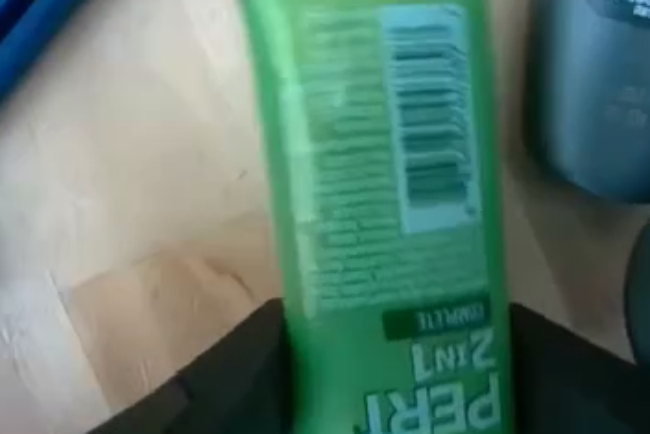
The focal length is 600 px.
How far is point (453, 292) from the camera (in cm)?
8.3
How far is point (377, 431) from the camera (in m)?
0.083
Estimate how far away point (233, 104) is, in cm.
10.5
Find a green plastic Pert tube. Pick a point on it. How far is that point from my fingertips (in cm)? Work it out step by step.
Where the fingertips would meet: pixel (398, 328), depth ≈ 11.0 cm
Green plastic Pert tube: pixel (385, 200), depth ≈ 8.1 cm
Ahead = object depth − fingertip depth = 8.1 − 11.0 = -2.9 cm
Right of the fingertips ≈ -0.4 cm
Down from the fingertips ≈ -2.2 cm
Straight-line distance = √(ahead² + right² + down²) = √((-2.9)² + (-0.4)² + (-2.2)²) = 3.7 cm
